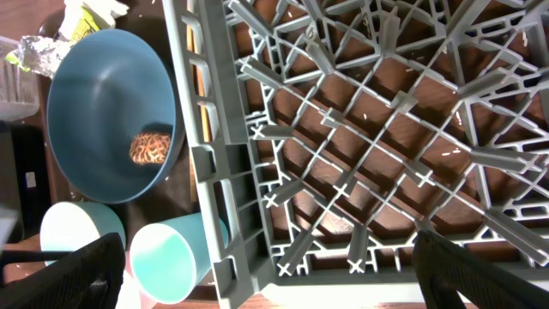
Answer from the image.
Query: Suppose the image is cut down the middle and the two halves trade places. Would the light blue cup at x=168, y=249 then sit in the left-hand half?
A: yes
B: no
Result: B
Query: If the light blue cup at x=168, y=249 were pushed to the right in the image, would it end up nearer the photo's centre?
A: yes
B: no
Result: A
